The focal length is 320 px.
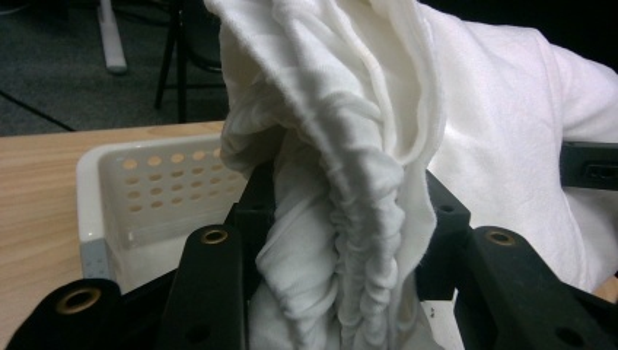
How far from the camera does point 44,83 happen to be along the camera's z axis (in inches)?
45.97

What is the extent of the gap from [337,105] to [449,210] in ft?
0.122

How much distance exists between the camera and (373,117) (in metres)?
0.069

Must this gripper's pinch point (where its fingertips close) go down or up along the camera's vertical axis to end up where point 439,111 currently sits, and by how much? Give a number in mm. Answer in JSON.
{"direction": "up", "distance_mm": 22}

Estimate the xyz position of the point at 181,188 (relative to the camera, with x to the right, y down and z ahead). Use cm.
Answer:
(-10.0, 1.1, 24.6)

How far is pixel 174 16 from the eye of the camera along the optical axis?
0.804m

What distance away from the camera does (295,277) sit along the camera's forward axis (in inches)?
2.82

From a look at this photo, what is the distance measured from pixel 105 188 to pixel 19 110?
123.4 cm

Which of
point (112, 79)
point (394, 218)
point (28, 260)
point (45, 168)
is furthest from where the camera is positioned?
point (112, 79)

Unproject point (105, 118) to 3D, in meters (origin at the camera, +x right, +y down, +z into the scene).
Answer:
(-0.737, -0.204, 1.137)

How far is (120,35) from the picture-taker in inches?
59.13

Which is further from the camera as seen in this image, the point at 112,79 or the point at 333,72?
the point at 112,79

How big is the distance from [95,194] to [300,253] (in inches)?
6.09

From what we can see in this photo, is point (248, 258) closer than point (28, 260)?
Yes

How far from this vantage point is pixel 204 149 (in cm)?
23.1

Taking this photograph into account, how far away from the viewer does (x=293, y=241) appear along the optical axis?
74 millimetres

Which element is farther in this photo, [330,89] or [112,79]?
[112,79]

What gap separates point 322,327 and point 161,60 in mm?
1660

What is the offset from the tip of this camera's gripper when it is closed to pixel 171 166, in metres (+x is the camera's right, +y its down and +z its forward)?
(-0.109, -0.013, 0.114)

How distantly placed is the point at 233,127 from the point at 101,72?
4.988ft

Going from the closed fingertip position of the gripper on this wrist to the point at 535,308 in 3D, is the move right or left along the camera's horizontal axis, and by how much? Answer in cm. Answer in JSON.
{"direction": "right", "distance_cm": 2.8}

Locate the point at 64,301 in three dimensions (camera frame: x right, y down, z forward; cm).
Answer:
(-4.4, 2.3, 5.7)

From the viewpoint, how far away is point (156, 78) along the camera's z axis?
4.506ft

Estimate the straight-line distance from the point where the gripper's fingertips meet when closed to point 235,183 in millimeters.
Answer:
172

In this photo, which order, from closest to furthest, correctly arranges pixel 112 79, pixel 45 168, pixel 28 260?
pixel 28 260 → pixel 45 168 → pixel 112 79

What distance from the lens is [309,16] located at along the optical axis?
7.1 cm

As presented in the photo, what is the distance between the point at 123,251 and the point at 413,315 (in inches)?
8.90
